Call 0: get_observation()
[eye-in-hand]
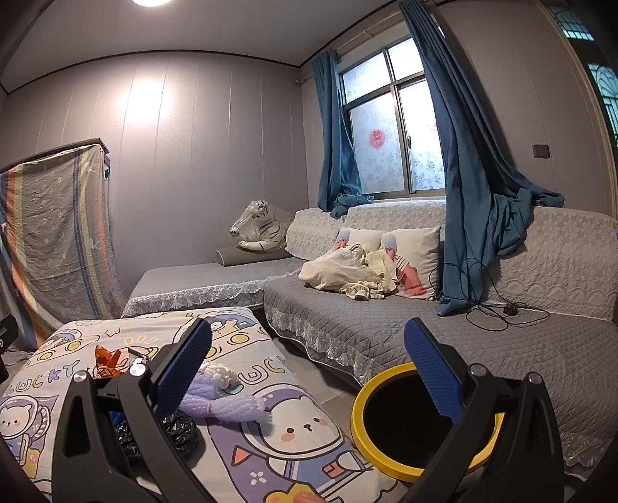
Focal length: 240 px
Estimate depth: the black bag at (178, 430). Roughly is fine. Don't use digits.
Nineteen centimetres.
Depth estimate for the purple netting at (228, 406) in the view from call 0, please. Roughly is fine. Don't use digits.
Twenty-five centimetres.
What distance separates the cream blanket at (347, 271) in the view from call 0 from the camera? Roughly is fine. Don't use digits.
One hundred twenty-one centimetres.
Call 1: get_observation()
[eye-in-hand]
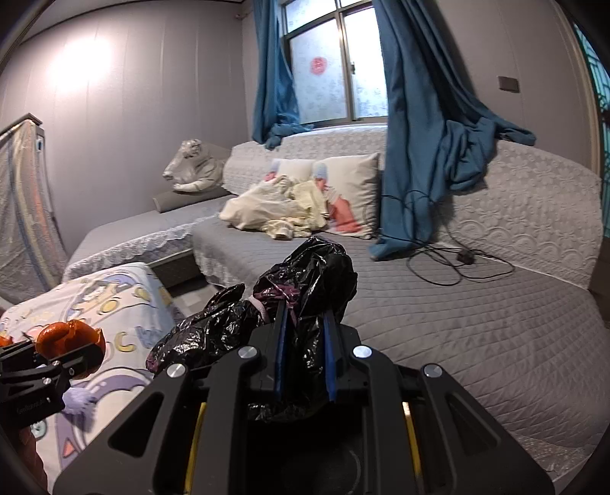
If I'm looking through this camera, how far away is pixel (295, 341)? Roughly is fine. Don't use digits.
Ten centimetres.
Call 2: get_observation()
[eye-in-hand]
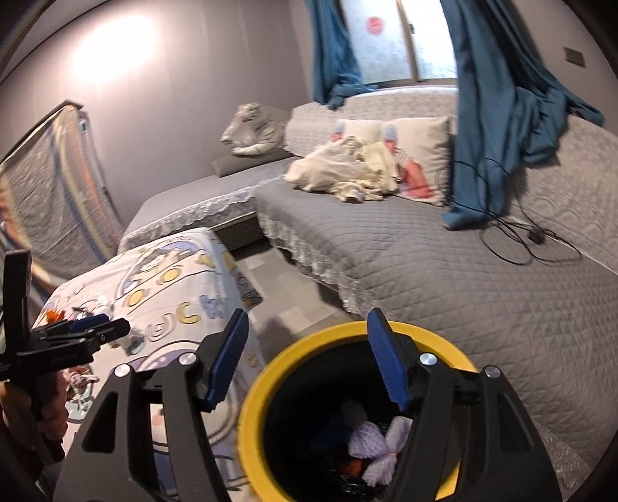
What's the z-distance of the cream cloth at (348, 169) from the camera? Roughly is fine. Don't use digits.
Ninety-six centimetres.
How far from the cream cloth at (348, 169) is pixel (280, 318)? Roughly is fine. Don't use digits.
Seventy-two centimetres.
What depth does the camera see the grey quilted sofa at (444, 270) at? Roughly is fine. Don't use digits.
Forty-eight centimetres.
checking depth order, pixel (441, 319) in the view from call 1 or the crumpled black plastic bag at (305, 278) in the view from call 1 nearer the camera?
The crumpled black plastic bag at (305, 278) in the view from call 1.
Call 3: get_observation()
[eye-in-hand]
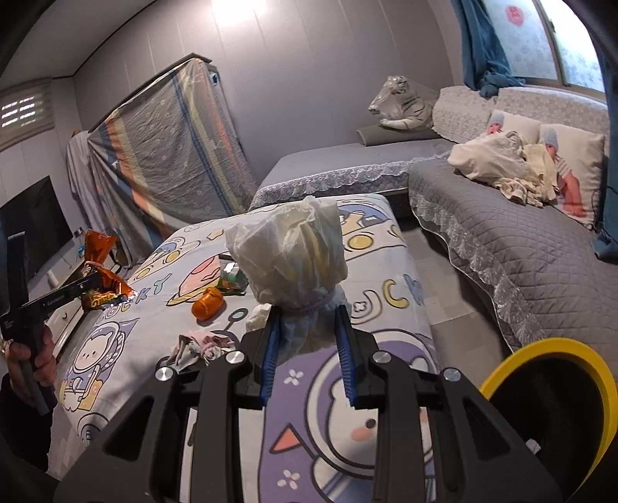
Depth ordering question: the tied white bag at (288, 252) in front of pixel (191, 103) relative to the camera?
Yes.
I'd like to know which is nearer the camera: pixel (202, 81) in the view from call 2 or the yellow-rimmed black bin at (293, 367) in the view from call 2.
The yellow-rimmed black bin at (293, 367) in the view from call 2.
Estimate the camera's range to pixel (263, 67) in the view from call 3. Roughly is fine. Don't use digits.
One hundred sixty-seven centimetres.
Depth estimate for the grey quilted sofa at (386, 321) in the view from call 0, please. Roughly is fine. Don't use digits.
Eighty-three centimetres.
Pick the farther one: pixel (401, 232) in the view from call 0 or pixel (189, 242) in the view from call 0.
Pixel (189, 242) in the view from call 0.
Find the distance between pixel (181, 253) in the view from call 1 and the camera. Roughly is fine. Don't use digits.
One hundred thirty centimetres.
